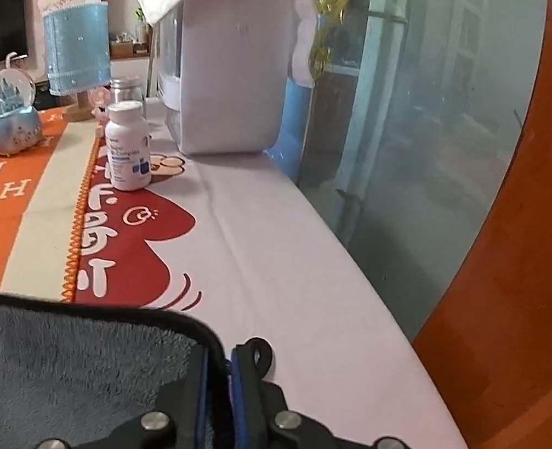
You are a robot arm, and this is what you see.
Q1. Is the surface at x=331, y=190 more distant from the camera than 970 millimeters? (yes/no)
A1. No

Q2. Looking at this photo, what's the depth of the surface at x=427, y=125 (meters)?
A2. 0.396 meters

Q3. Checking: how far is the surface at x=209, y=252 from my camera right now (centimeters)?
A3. 30.5 centimeters

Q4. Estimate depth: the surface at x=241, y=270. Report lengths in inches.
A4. 11.5 inches

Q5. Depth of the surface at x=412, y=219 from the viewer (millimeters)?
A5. 404 millimeters

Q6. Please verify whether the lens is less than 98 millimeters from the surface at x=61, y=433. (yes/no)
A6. No

